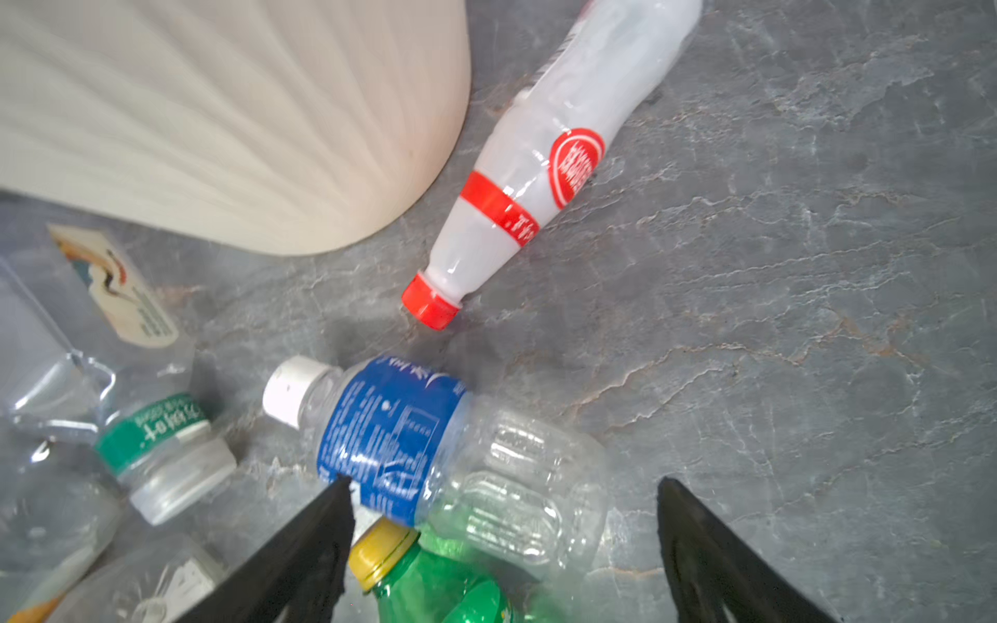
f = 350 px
> How far apart are the jaw tips and the white-capped blue bottle at pixel (452, 463)?
1) 55mm
2) 99mm
1
> How far am I from the green bottle at pixel (423, 587), measured at the fingertips?
1) 500mm
2) 104mm
3) 228mm
4) 48mm
2
